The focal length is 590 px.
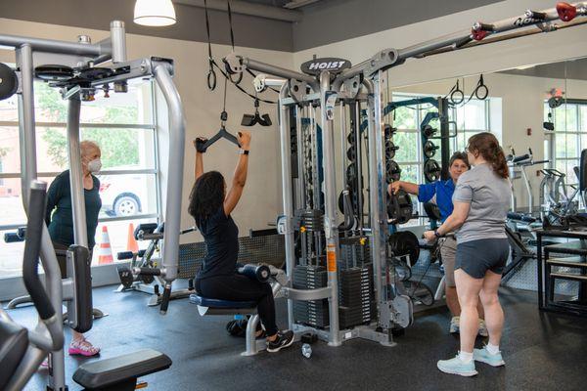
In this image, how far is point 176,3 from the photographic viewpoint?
24.9 ft

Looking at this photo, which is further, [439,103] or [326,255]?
[439,103]

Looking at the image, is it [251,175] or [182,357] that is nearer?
[182,357]

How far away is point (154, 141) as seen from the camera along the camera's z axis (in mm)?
7707

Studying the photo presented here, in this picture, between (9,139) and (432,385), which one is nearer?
(432,385)

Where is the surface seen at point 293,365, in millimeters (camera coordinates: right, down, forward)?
(-3, 1137, 3965)

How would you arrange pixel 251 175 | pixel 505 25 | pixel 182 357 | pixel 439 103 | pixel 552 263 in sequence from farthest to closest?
pixel 251 175 → pixel 439 103 → pixel 552 263 → pixel 182 357 → pixel 505 25

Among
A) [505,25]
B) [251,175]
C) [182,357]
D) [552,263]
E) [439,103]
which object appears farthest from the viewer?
[251,175]

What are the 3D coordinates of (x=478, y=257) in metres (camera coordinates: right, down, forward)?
(1.11, 0.37, 3.54)

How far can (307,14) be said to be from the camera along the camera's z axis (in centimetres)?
865

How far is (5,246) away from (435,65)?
17.6 ft

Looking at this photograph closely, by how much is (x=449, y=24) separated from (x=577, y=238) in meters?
2.88

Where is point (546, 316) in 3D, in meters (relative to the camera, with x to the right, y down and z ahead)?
(2.16, 1.03, 5.04)

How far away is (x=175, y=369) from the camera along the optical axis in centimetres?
398

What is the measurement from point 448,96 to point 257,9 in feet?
10.3

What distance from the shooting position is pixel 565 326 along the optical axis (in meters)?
4.71

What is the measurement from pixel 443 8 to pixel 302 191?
350 centimetres

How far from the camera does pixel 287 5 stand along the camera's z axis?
8.59 meters

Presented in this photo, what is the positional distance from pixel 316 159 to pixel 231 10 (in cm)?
428

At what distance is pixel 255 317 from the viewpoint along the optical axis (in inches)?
166

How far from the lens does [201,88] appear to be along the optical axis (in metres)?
7.82

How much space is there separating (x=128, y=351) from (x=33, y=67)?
270cm

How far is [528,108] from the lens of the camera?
6023 mm
